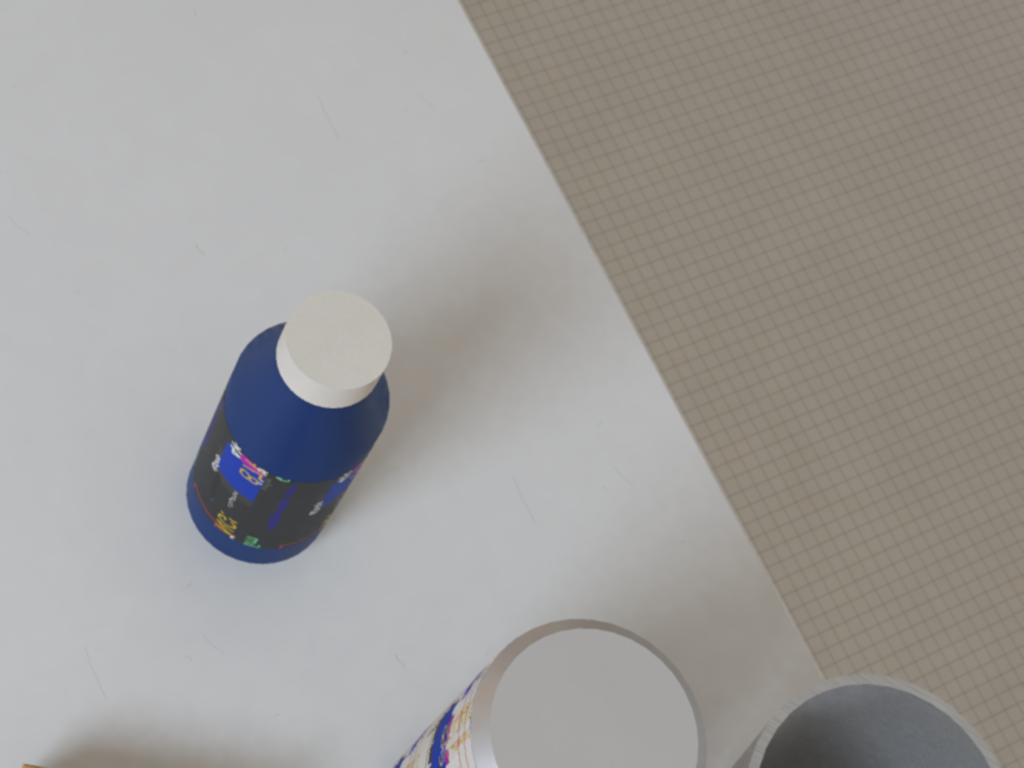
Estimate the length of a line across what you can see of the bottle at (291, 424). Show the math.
Physical size ≈ 4.5 cm
Edges: (226, 386), (360, 465)
Size in pixels = √((360 − 226)² + (465 − 386)²) = 156 px
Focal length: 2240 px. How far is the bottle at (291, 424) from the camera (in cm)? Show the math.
Depth = focal length × physical size ÷ size in pixels = 2240 × 4.5 ÷ 156 = 64.6 cm
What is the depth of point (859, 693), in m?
0.653
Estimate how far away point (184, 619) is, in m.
0.701
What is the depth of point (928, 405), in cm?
177.1
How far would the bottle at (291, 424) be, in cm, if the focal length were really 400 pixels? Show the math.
Depth = focal length × physical size ÷ size in pixels = 400 × 4.5 ÷ 156 = 11.5 cm
